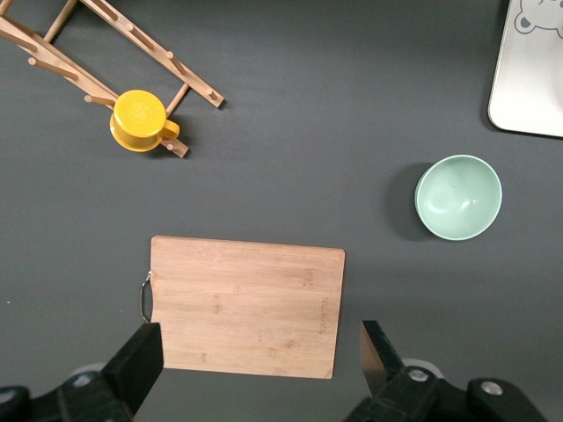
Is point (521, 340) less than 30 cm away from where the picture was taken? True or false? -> False.
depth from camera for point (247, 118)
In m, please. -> 0.571 m.
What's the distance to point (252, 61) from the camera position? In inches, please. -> 22.0 in.
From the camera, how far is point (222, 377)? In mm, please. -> 626 mm.
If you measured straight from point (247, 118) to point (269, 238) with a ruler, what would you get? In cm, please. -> 20.8 cm.
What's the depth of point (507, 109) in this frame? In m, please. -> 0.566 m.
